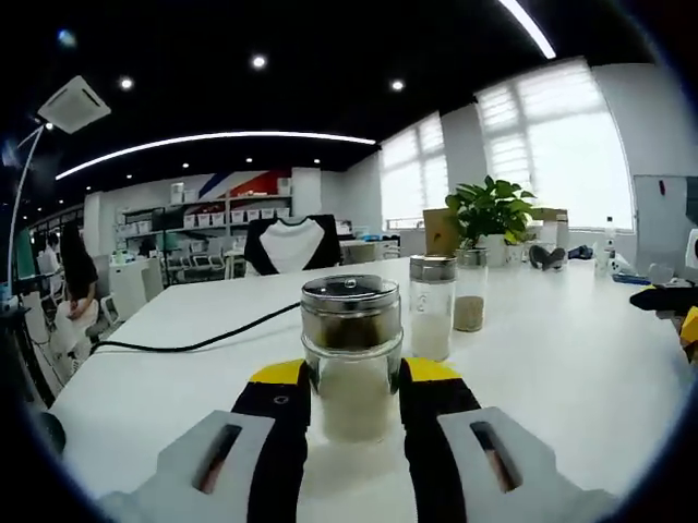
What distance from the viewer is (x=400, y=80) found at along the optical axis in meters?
2.348

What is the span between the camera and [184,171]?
147.57 inches

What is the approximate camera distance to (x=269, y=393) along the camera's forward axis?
72 millimetres

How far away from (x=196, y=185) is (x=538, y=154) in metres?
5.870

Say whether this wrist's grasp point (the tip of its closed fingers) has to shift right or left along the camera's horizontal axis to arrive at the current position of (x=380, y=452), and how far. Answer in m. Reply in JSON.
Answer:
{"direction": "right", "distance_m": 0.020}

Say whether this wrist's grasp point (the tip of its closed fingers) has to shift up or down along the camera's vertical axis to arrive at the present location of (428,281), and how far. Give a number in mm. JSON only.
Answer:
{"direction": "up", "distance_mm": 28}

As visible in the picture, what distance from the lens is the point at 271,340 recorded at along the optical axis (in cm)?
31.7

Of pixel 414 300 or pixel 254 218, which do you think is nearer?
pixel 414 300

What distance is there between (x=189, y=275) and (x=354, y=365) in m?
4.540

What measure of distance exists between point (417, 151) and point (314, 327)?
12.267ft

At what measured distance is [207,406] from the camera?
153 mm

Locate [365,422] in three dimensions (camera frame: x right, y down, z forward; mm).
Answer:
(5, 77, 88)

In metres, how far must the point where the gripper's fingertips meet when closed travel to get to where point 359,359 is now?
0.043

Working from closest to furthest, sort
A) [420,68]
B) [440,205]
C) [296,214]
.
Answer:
[420,68] < [440,205] < [296,214]

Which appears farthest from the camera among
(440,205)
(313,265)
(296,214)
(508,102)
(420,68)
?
(296,214)

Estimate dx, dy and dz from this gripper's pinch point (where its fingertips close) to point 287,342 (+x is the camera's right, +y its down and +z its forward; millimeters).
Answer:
(-99, 72, 187)

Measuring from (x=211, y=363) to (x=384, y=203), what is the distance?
13.862ft

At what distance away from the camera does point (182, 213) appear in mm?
2684

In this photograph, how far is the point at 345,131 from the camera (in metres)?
3.964

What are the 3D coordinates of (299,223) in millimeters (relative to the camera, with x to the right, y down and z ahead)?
(-281, -175, 1104)

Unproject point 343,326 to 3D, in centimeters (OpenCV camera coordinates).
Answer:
(-0.5, 2.5, 8.2)

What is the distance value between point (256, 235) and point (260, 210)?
3.873 metres

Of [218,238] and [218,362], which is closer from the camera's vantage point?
[218,362]

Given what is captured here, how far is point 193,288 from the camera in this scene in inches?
26.04

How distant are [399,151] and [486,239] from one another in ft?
11.157

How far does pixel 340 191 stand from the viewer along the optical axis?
17.838ft

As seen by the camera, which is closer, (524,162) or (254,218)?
(524,162)
